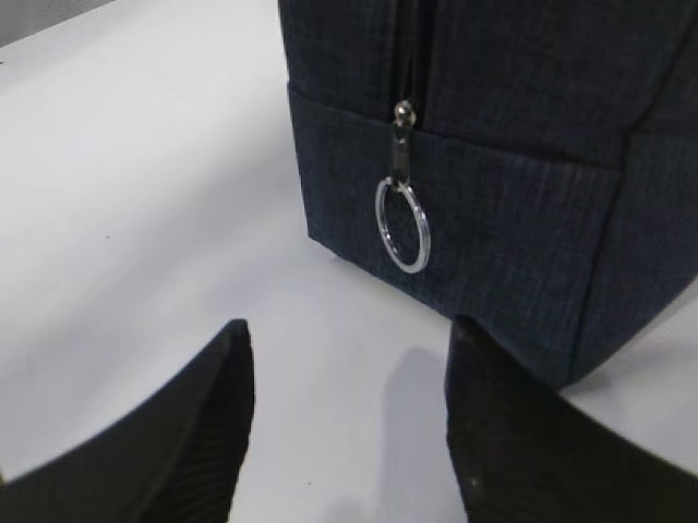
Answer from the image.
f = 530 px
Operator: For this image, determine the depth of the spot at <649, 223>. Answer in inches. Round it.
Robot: 5
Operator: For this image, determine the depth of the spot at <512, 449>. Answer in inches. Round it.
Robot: 3
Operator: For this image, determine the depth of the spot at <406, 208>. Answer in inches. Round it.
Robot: 7
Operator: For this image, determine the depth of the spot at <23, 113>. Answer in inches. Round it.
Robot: 18
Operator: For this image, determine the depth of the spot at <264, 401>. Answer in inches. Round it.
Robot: 8
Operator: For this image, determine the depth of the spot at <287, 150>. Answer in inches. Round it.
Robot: 13
